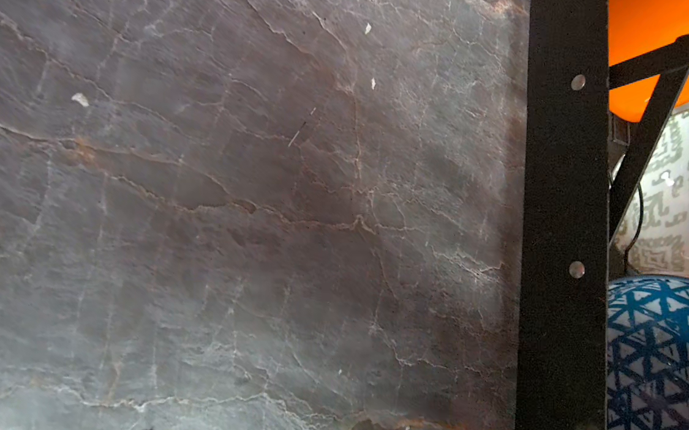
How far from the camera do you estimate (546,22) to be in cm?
24.6

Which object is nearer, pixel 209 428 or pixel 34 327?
pixel 34 327

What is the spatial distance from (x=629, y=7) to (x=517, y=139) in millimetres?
94

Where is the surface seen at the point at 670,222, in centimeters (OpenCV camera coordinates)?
(24.5, 0.5, 29.8)

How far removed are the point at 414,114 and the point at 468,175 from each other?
5.1cm

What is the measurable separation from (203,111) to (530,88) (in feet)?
0.622

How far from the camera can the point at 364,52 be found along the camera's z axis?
0.229 m

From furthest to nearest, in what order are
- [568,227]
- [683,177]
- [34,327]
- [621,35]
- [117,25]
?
[683,177] → [621,35] → [568,227] → [117,25] → [34,327]

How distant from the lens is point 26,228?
15.8 centimetres

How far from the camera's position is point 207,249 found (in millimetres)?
185

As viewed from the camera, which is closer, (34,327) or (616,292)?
(34,327)

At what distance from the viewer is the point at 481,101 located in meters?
0.265

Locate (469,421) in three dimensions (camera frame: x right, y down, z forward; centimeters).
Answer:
(7.4, 11.3, 23.9)

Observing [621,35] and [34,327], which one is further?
[621,35]

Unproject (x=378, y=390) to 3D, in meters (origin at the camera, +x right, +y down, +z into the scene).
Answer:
(0.018, 0.086, 0.215)

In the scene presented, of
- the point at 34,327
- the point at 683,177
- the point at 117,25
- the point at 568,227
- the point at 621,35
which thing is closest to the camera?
the point at 34,327

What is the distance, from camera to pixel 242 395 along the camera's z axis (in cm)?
18.6

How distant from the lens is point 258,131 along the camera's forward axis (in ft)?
0.653

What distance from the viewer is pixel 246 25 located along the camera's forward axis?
0.659ft

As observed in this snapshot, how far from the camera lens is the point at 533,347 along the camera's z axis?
219 mm

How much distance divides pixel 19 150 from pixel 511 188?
0.844 ft

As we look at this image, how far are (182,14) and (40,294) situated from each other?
0.122 metres

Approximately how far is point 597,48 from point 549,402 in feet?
0.574
